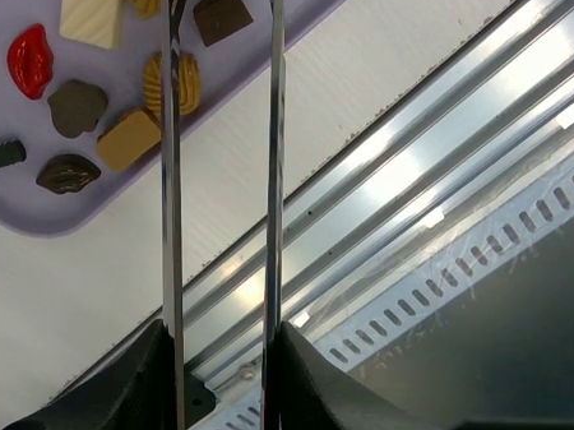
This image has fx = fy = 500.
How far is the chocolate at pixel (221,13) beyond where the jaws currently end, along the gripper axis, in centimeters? 13.7 cm
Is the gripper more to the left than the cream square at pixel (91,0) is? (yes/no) No
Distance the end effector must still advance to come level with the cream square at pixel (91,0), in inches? 5.5 in
